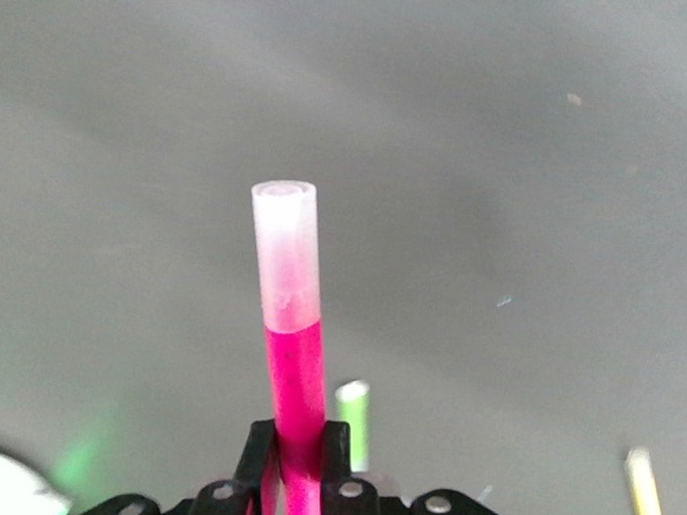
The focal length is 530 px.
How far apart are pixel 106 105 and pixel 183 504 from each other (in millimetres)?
246

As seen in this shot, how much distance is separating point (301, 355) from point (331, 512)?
0.128 ft

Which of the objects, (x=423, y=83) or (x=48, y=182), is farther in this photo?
(x=48, y=182)

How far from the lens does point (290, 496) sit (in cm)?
15.0

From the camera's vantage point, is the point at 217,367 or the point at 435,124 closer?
the point at 435,124

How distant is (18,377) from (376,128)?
0.392 m

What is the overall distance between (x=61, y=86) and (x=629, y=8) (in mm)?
289

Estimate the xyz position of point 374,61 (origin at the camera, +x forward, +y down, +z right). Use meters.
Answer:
(0.264, -0.097, 0.015)

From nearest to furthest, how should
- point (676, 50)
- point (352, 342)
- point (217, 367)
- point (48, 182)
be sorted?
point (676, 50)
point (48, 182)
point (352, 342)
point (217, 367)

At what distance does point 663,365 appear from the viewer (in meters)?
0.358

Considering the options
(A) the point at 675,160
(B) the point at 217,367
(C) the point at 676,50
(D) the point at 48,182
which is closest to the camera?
(C) the point at 676,50

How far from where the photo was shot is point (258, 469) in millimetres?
130

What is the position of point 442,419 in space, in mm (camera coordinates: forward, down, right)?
(418, 130, 79)

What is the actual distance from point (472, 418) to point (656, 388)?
132 millimetres

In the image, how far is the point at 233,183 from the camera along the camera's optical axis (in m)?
0.314

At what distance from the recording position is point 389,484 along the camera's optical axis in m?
0.479

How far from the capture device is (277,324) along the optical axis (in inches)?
5.16

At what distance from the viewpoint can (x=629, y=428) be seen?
39.9cm

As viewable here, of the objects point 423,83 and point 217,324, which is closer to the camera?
point 423,83

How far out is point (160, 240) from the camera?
346mm

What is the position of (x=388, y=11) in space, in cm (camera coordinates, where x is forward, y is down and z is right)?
(25.0, -11.5, 2.1)

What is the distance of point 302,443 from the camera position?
0.467ft

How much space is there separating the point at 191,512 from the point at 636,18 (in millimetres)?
265
